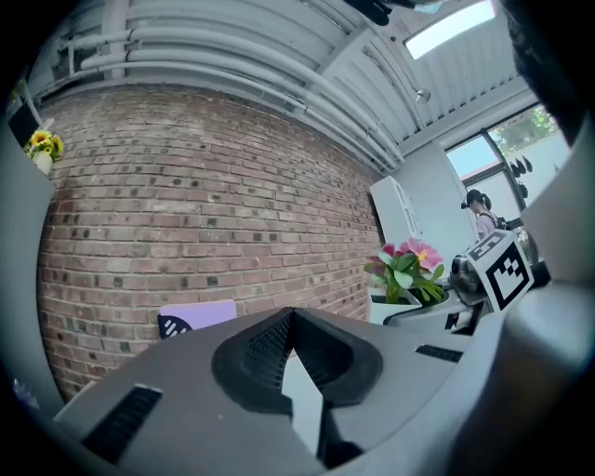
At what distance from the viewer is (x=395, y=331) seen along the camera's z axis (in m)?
0.062

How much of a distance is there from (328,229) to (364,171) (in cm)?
142.5

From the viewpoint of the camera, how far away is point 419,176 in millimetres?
1870

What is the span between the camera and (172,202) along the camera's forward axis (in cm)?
44.6

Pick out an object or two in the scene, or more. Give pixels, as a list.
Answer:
- flowers (405, 272)

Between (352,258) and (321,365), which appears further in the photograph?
(352,258)

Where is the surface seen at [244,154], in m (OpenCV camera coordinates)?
(-0.295, -0.477, 0.704)

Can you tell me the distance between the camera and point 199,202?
20.19 inches

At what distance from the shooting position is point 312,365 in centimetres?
7.7

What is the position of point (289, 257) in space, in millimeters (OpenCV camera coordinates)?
(-36, 94, 694)

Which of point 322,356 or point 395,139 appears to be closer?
point 322,356

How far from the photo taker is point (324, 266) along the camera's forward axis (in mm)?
814

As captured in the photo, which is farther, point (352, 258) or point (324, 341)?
point (352, 258)

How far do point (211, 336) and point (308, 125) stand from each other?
174.9 cm

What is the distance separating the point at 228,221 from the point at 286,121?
112.2cm

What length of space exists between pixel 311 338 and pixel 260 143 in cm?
101.6

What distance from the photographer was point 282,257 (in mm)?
669

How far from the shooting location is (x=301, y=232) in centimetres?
78.2
